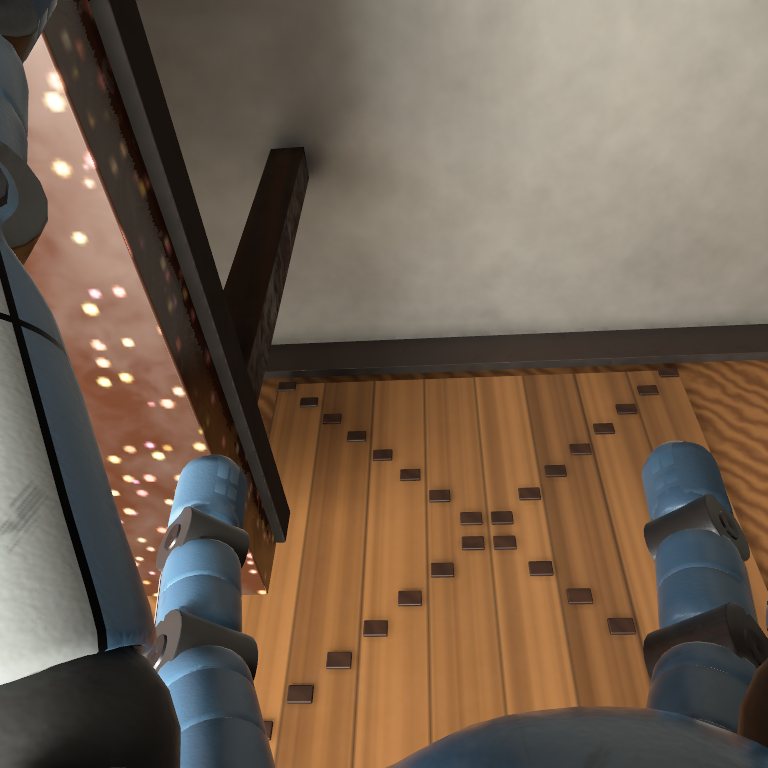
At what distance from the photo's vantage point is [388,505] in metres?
1.157

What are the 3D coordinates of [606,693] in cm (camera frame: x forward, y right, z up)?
(90.9, 29.9, -41.6)

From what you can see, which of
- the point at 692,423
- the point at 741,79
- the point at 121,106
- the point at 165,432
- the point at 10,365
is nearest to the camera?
the point at 10,365

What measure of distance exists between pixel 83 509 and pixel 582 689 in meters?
0.996

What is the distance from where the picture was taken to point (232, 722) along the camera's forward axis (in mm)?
110

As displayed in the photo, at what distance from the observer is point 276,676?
96.1 centimetres

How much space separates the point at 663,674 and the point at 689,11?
1.164m

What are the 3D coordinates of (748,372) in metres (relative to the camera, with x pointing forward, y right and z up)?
(1.355, 0.730, 0.023)

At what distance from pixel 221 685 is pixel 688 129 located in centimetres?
125.7

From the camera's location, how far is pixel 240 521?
0.562ft

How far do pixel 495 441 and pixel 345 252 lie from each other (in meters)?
0.470

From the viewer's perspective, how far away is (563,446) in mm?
1219

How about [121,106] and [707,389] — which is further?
[707,389]

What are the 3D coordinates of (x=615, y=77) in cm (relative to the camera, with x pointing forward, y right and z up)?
(108.8, 37.2, 49.3)

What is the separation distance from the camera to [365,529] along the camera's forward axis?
1.126 meters

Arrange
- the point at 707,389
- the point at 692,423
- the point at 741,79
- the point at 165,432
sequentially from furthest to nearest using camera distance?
the point at 707,389, the point at 692,423, the point at 741,79, the point at 165,432

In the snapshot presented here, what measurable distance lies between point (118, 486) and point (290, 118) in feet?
2.629

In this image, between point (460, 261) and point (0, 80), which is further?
point (460, 261)

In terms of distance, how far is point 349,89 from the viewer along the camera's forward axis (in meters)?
1.114

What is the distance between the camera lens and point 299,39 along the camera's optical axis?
106.2 centimetres

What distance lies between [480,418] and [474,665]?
18.61 inches

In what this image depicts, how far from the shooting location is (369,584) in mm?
1053

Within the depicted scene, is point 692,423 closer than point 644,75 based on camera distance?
No
